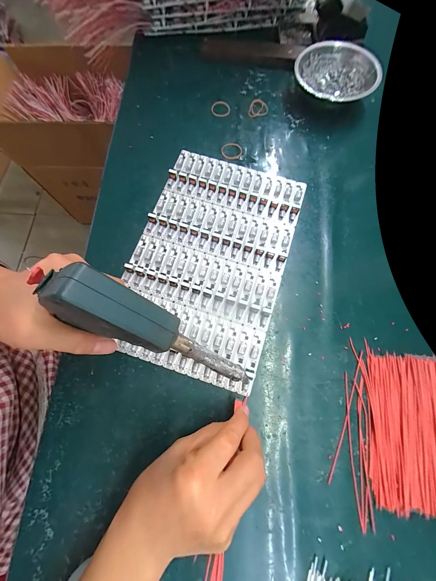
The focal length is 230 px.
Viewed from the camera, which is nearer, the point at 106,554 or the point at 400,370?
the point at 106,554

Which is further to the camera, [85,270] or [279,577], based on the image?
[279,577]

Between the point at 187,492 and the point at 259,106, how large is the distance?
496 millimetres

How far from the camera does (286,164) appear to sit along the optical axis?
1.125 ft

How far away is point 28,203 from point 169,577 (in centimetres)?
150.0

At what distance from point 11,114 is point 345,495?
123.4cm

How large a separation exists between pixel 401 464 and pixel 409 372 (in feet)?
0.300

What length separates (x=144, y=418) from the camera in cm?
24.9

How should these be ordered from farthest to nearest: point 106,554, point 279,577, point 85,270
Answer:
point 279,577
point 106,554
point 85,270

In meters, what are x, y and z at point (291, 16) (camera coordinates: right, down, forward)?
(0.134, -0.503, 0.416)

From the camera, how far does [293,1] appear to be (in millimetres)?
393

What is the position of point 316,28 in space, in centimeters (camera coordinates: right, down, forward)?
(17.5, -46.4, 40.3)

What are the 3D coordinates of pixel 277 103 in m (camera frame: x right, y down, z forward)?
(0.097, -0.307, 0.373)

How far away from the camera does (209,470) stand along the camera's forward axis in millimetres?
167

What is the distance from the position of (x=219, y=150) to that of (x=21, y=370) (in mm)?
400

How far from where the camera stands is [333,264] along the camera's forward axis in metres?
0.298

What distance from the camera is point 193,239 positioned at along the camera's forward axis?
304 millimetres

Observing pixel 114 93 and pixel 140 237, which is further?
pixel 114 93

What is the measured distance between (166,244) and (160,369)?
0.159m

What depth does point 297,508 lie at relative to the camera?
0.749ft

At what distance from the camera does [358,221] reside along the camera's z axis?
12.42 inches

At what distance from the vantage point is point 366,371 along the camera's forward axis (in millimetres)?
260

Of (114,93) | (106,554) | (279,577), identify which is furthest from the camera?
(114,93)
